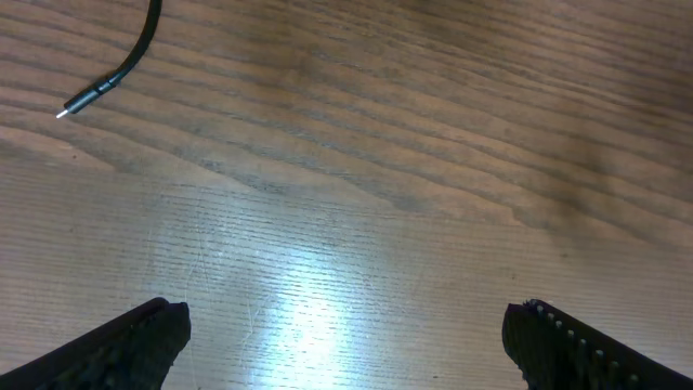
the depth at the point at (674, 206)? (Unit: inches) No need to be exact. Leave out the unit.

10

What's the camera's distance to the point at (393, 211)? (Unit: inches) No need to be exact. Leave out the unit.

9

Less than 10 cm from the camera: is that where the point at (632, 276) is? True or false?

False.

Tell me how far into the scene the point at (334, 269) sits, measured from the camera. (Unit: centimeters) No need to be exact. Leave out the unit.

22

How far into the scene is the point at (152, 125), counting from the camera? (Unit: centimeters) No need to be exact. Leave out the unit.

19

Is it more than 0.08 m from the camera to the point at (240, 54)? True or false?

True.

